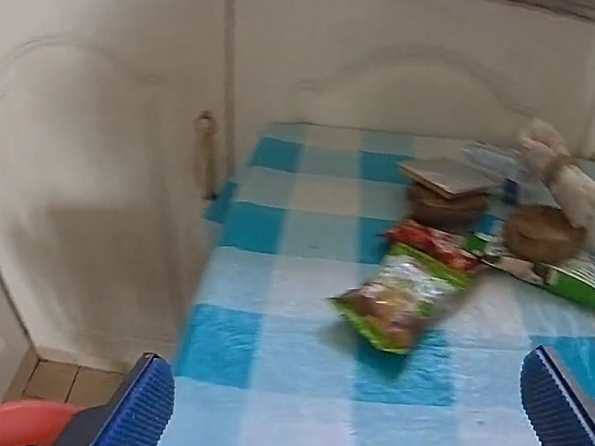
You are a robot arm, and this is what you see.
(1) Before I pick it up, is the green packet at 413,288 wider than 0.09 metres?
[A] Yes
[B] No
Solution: [B] No
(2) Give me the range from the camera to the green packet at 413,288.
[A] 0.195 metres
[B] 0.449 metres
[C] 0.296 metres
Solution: [C] 0.296 metres
